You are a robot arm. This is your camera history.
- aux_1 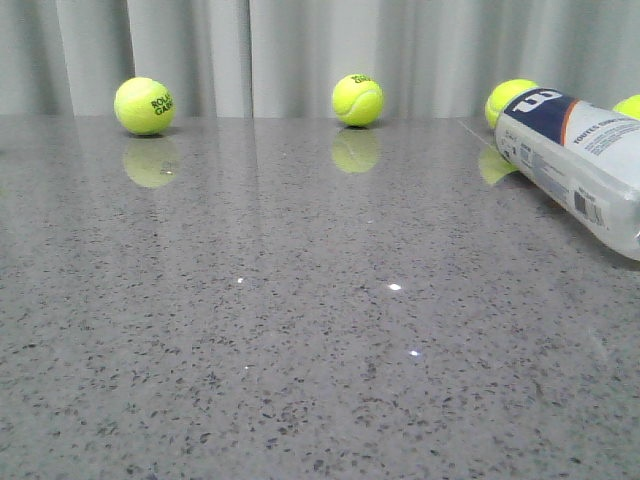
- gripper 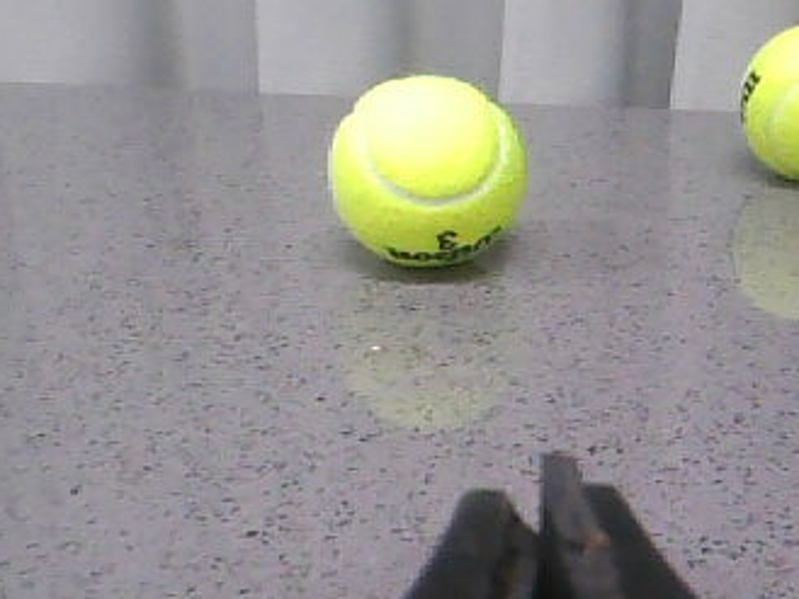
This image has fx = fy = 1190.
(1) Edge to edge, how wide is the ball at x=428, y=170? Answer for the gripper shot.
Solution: 6.4 centimetres
